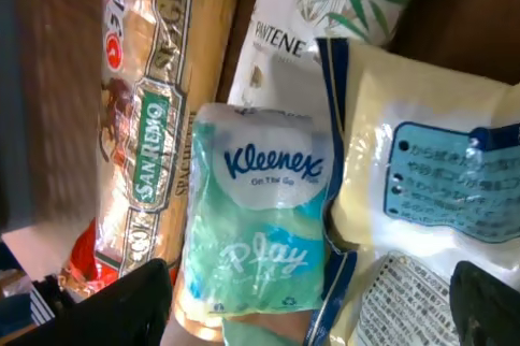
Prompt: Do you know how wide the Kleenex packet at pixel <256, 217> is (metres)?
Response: About 0.044 metres, judging by the image.

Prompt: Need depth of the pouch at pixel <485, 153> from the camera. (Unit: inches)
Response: It's roughly 3.2 inches from the lens.

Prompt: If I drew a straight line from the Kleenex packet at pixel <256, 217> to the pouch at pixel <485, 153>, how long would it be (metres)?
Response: I'd say 0.067 metres.

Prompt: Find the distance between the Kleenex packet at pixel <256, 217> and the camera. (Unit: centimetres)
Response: Around 10.8 centimetres.

